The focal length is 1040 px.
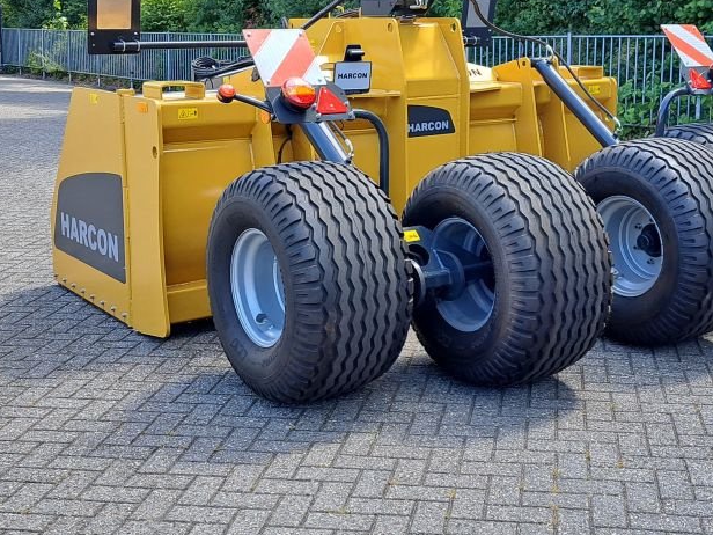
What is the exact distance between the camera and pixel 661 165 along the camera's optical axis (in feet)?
16.0

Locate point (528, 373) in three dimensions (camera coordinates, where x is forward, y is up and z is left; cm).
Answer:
(433, -44, -72)

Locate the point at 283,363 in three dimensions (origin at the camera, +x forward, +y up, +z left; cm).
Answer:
(419, -37, 29)

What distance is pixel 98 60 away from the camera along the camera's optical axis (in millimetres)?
26523

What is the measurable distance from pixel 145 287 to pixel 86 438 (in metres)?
1.33

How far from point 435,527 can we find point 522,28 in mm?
15617

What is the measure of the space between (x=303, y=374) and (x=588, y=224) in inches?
52.4

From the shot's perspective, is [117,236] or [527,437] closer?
[527,437]

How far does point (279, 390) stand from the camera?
426 cm

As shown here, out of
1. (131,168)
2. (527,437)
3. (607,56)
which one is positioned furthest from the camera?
(607,56)

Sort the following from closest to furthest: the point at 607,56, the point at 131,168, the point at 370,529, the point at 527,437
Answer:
the point at 370,529 < the point at 527,437 < the point at 131,168 < the point at 607,56

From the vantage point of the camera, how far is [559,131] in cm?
636

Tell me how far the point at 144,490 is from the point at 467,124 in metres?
2.95

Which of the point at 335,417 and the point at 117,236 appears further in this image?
the point at 117,236

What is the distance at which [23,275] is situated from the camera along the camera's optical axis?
267 inches

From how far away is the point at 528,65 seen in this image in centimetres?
620

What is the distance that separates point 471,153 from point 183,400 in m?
2.48

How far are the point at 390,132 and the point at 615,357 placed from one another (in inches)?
65.9

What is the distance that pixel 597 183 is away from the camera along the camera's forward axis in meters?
5.15

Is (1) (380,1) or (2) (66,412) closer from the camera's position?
(2) (66,412)

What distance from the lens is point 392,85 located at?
5.47 meters

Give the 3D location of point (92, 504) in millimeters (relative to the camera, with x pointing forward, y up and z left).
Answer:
(3534, -766, 859)

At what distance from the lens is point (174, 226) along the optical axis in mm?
5164
